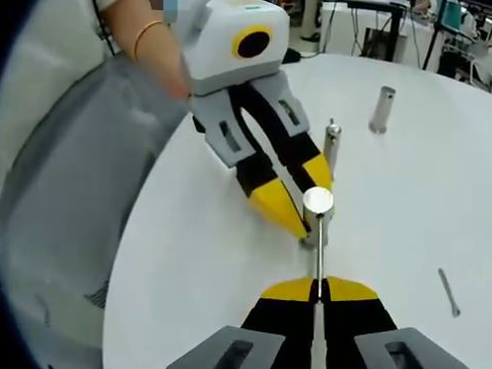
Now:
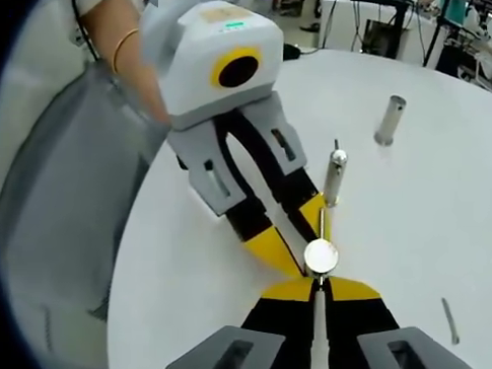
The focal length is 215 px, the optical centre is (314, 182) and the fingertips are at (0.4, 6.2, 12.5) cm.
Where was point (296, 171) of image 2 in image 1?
[300, 134]
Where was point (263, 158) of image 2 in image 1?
[270, 125]
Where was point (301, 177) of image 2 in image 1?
[305, 139]
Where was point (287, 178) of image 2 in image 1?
[292, 139]
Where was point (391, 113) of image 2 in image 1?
[383, 102]
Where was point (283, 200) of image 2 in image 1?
[288, 161]
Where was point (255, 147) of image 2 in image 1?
[263, 116]
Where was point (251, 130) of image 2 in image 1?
[260, 100]
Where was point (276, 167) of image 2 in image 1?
[282, 130]
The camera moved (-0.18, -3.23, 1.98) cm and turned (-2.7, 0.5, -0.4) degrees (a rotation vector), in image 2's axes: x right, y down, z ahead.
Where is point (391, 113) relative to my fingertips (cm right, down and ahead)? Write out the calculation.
Same point in image 1: (383, 102)
Lens distortion: too large to triangulate
Depth ≈ 22.4 cm
Right of the camera ≈ 8.8 cm
Down from the camera ≈ -7.9 cm
Offset = (right, down, depth) - fingertips = (8.8, -7.9, 22.4) - (0.4, 6.2, 12.5) = (8.4, -14.1, 9.9) cm
Between the fingers? no
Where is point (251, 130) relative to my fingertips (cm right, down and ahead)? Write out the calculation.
Same point in image 1: (260, 100)
Lens distortion: too large to triangulate
Depth ≈ 14.0 cm
Right of the camera ≈ -4.4 cm
Down from the camera ≈ -3.6 cm
Offset = (right, down, depth) - fingertips = (-4.4, -3.6, 14.0) - (0.4, 6.2, 12.5) = (-4.8, -9.8, 1.5) cm
Between the fingers? no
